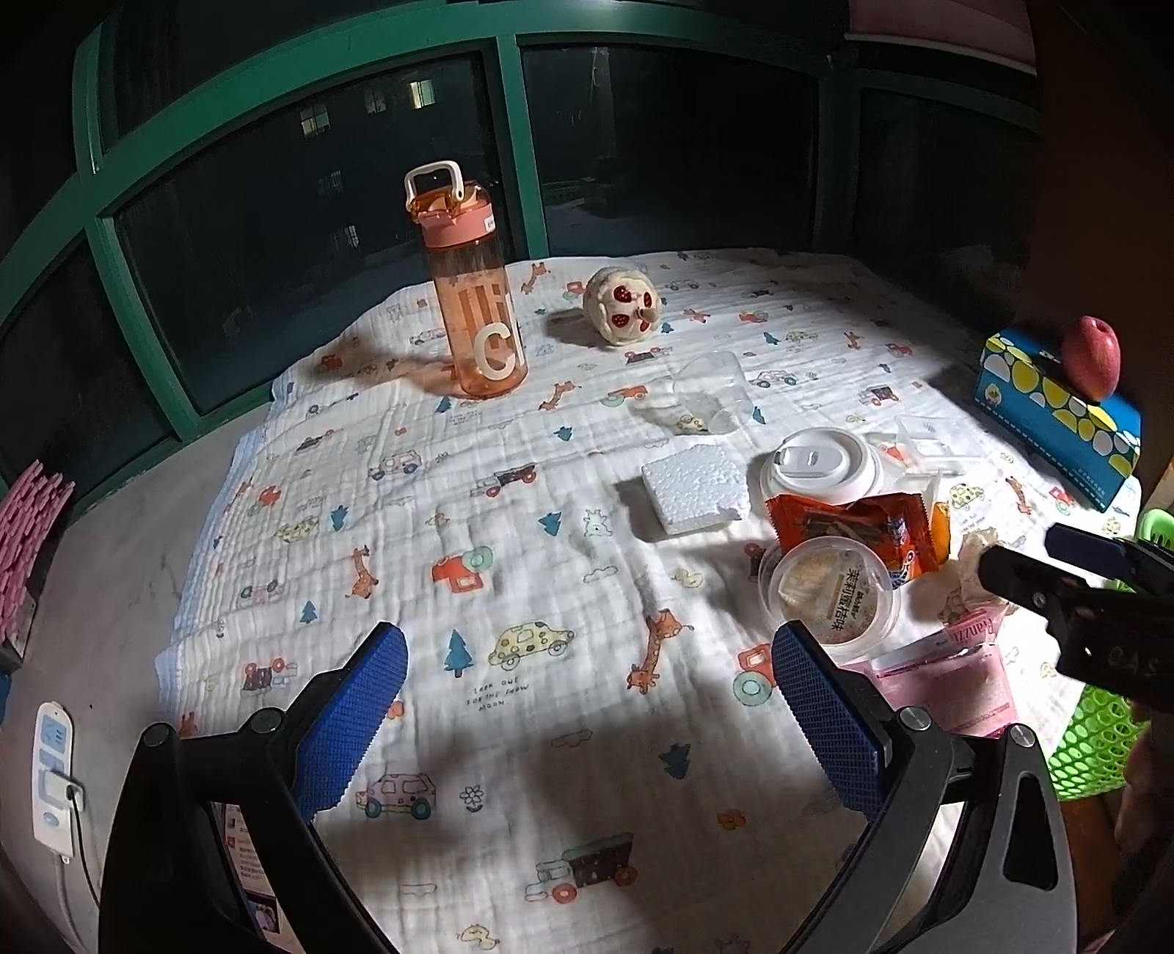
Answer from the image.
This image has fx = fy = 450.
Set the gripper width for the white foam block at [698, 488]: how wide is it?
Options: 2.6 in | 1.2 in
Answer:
2.6 in
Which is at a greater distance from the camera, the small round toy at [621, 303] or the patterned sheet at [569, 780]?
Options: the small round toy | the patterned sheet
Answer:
the small round toy
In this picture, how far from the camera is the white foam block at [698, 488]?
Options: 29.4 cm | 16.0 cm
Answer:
29.4 cm
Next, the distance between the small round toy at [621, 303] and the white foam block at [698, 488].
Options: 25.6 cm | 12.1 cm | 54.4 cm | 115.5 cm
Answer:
25.6 cm
